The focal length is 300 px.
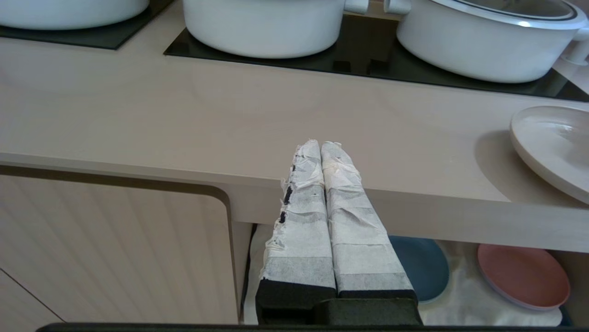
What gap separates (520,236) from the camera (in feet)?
1.295

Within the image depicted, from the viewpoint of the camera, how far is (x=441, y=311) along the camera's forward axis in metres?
0.676

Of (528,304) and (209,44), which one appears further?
(528,304)

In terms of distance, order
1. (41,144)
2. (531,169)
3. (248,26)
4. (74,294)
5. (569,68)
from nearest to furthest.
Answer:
(41,144), (531,169), (248,26), (74,294), (569,68)

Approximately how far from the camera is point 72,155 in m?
0.329

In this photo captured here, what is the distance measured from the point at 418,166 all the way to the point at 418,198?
48 mm

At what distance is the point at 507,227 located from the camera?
14.94 inches

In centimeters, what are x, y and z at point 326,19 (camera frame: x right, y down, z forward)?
(5.3, -26.9, 53.4)

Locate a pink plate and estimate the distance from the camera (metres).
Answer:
(522, 275), 0.743 metres

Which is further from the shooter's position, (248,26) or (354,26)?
(354,26)

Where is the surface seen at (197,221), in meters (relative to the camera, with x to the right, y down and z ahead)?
(-0.130, 0.067, 0.389)

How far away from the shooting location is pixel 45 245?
1.487 feet

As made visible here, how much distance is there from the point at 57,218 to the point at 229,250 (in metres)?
0.238

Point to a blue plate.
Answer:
[425, 267]

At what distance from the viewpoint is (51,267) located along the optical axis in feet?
1.639

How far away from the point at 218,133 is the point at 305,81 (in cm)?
19.9

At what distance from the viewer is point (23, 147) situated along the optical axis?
33.1 cm

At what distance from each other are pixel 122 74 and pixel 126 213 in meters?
0.227

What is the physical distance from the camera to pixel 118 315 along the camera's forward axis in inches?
25.07
